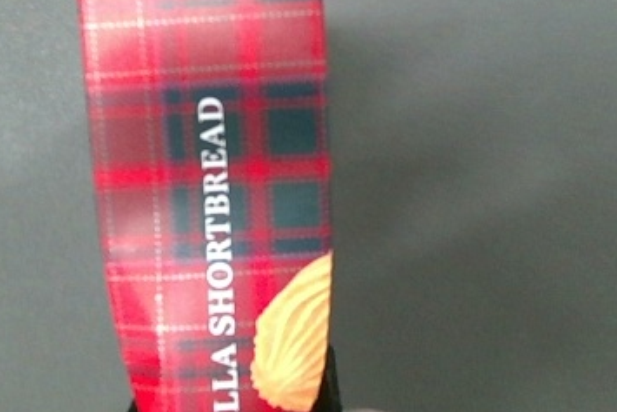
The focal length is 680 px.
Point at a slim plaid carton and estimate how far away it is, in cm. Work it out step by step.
Location: (204, 47)
Opposite edges: (104, 268), (330, 253)
Apparent size = sqrt((330 - 104)**2 + (268 - 253)**2) = 226 px
Real size ~ 4.0 cm
Distance = focal length * real size / apparent size = 680 * 4.0 / 226 = 12.0 cm
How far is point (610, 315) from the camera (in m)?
0.267
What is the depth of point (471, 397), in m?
0.269
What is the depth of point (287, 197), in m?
0.118
